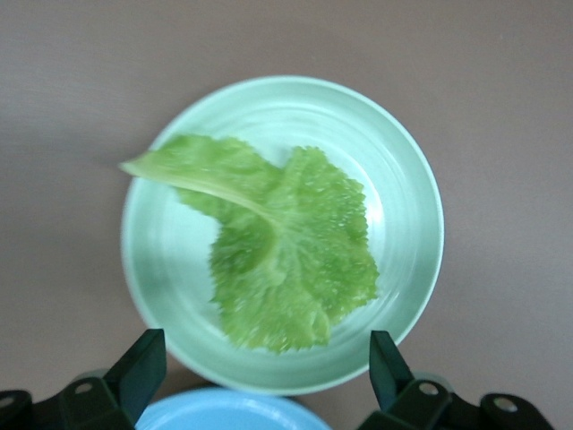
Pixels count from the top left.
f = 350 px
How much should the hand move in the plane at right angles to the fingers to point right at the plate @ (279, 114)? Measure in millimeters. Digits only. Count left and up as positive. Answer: -4, 123
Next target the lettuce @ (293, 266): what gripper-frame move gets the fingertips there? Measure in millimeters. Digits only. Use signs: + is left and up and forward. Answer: -13, 28, 55
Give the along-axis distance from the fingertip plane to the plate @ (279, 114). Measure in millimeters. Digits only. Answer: 67
